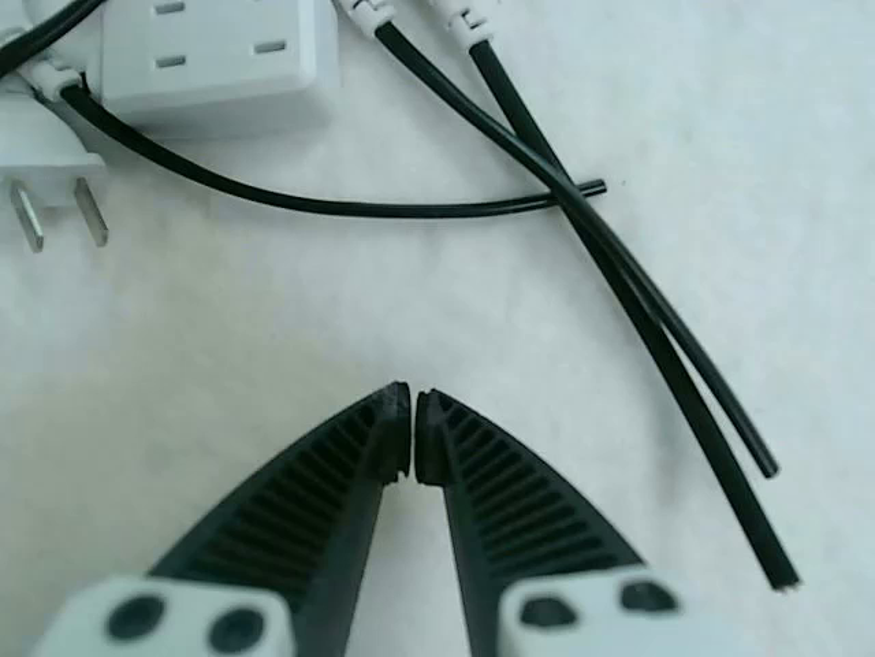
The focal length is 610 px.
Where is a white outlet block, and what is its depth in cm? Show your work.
Position in the image: (198, 69)
Edges: (103, 69), (338, 69)
Apparent span = 338 - 103 = 235 px
Real span ≈ 4.8 cm
Distance from the camera = focal length × real span / apparent span = 610 × 4.8 / 235 = 12.5 cm
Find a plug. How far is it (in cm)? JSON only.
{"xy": [47, 167], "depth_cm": 13.4}
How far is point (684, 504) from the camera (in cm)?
13.2
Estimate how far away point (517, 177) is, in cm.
14.1
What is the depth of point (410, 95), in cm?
14.4
